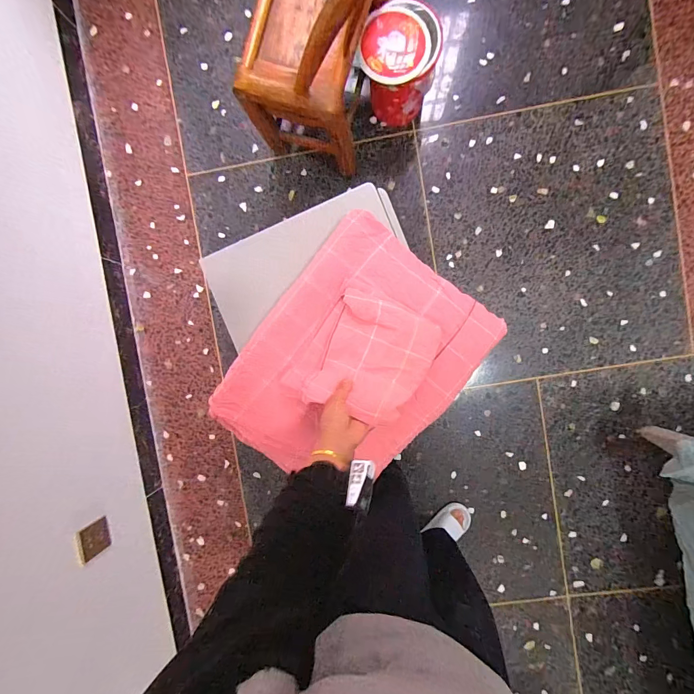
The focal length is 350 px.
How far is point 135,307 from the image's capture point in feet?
3.827

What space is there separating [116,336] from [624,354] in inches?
62.29

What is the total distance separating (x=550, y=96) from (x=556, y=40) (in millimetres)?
157

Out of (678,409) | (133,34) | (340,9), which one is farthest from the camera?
(133,34)

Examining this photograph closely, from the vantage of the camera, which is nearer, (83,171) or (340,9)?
(340,9)

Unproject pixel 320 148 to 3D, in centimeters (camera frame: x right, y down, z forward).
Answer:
(-8.0, -61.4, 112.3)

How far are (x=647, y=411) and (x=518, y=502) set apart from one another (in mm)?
487

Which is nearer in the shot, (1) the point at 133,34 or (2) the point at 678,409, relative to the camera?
(2) the point at 678,409

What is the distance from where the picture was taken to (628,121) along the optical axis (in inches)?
41.30

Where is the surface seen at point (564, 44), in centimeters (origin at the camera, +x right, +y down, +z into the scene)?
(64.6, -89.2, 106.8)

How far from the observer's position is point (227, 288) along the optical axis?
70.8cm

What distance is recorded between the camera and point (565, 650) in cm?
106.6

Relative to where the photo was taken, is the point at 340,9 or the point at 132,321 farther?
the point at 132,321

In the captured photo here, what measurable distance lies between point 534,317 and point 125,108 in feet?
4.826

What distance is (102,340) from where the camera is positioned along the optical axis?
1031 millimetres

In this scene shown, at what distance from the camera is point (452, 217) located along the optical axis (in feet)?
3.639

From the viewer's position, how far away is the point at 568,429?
1083mm

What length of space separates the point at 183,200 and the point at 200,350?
0.491 metres

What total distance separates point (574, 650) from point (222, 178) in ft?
6.286

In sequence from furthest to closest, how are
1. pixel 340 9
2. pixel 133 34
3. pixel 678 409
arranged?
pixel 133 34, pixel 678 409, pixel 340 9

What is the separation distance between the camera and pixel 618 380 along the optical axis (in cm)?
106.6

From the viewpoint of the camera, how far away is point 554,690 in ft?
3.478

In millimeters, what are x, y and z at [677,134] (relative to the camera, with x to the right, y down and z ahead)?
(971, -618, 1034)
